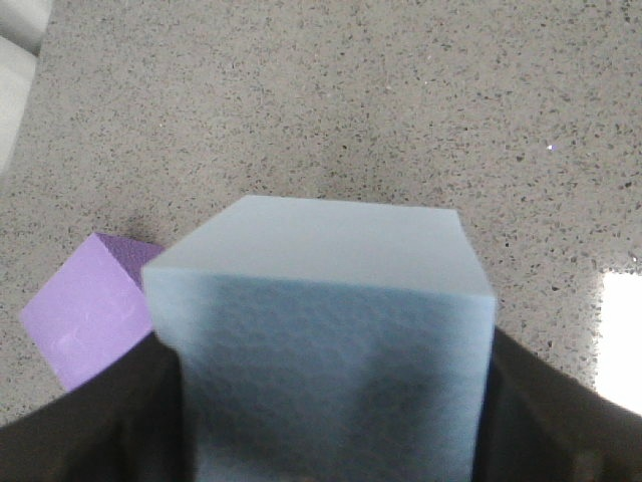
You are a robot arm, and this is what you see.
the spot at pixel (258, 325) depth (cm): 8.4
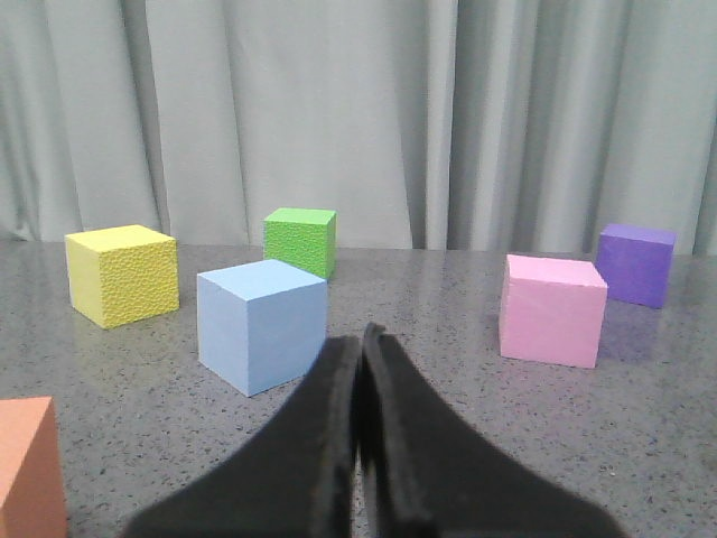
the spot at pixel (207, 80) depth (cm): 59.0
